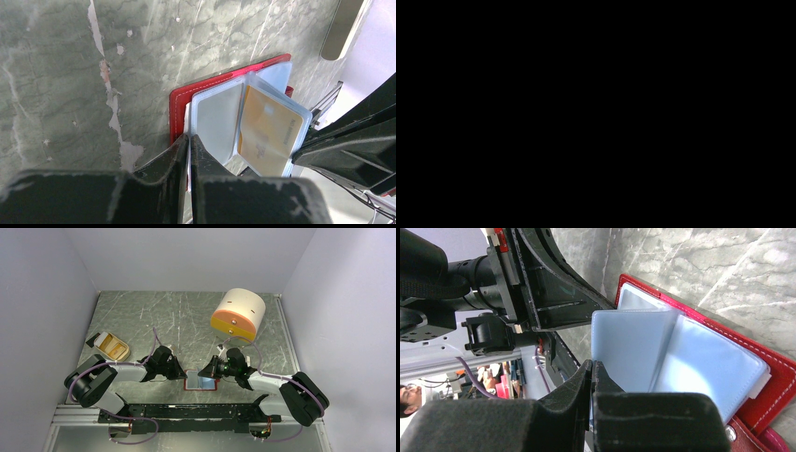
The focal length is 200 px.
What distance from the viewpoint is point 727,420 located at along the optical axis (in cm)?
12.4

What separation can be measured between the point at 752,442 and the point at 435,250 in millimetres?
292

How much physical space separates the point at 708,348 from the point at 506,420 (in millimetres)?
131

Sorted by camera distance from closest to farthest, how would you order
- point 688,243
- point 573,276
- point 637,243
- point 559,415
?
1. point 559,415
2. point 688,243
3. point 637,243
4. point 573,276

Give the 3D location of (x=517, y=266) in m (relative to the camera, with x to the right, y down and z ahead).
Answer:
(-0.076, -0.065, 0.182)

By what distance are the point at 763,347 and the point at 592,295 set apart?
0.461ft

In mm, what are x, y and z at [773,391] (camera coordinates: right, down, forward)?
(93, 28, 109)

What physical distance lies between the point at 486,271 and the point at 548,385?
35.5cm

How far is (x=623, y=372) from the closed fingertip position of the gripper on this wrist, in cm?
2.4

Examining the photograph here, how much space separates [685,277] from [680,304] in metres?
0.019

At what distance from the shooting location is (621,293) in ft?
0.659

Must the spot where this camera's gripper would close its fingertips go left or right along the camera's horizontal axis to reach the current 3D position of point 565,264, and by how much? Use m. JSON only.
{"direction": "left", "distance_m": 0.031}

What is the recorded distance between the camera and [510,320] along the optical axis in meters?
0.199

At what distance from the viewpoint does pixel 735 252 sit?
0.117 meters

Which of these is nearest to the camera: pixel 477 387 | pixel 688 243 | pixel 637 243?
pixel 688 243

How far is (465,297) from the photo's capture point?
0.214 metres

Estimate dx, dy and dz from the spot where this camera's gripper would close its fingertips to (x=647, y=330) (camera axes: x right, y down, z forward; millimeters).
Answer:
(38, -24, -5)

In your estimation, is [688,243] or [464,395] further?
[464,395]

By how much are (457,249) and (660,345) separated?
2.161 feet

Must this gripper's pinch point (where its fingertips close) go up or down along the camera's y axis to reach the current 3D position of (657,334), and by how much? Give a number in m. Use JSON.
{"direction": "up", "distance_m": 0.022}

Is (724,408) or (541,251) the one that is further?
(541,251)

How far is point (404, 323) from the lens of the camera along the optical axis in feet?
0.735

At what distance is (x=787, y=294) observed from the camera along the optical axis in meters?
0.100

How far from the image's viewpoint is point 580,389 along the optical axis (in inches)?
3.54

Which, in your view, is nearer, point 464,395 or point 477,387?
point 477,387

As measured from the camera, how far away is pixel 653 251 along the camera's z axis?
0.550 feet

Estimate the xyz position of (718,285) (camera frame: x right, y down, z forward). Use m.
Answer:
(0.074, -0.034, 0.128)
